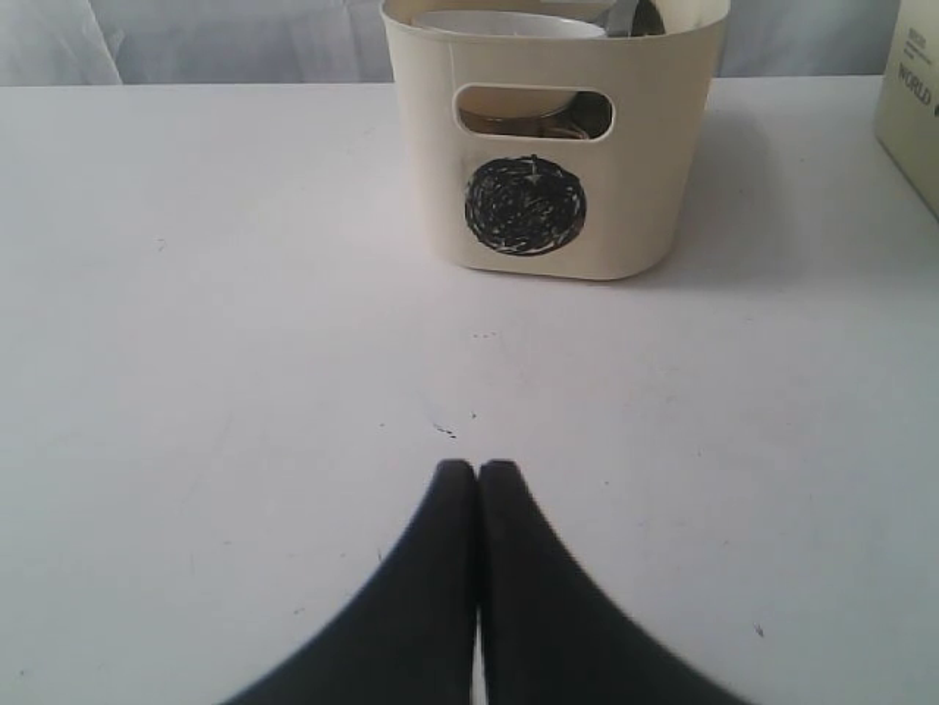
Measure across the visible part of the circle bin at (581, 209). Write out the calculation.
Actual size ≈ 15.1 cm
Edge pixels: (407, 140), (696, 140)
Apparent size = 696 - 407 = 289 px
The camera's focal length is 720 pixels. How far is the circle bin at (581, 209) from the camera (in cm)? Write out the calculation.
Depth = focal length × actual size / apparent size = 720 × 15.1 / 289 = 37.6 cm
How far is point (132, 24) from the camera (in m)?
0.74
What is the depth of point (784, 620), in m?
0.26
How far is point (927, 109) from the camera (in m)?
0.47
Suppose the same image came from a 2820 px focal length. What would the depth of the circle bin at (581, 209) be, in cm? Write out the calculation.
Depth = focal length × actual size / apparent size = 2820 × 15.1 / 289 = 147.3 cm
